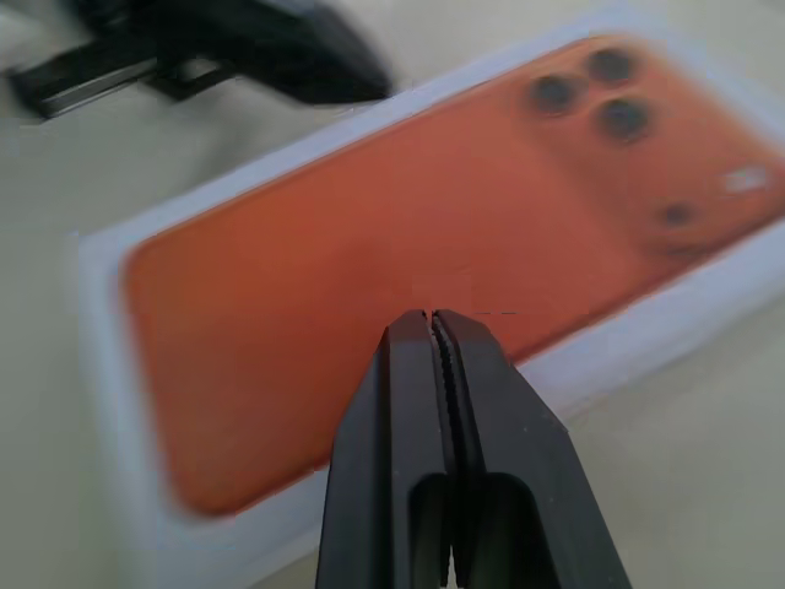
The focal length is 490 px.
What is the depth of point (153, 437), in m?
0.100
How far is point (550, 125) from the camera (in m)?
0.127
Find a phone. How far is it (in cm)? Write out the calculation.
Location: (530, 205)
Endpoints: (150, 398), (719, 103)
Size in pixels = √((719 - 150)² + (398 - 103)²) = 641 px
Real size ≈ 16.3 cm
Distance from the camera = focal length · real size / size in pixels = 490 · 16.3 / 641 = 12.5 cm
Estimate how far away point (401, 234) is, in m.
0.117
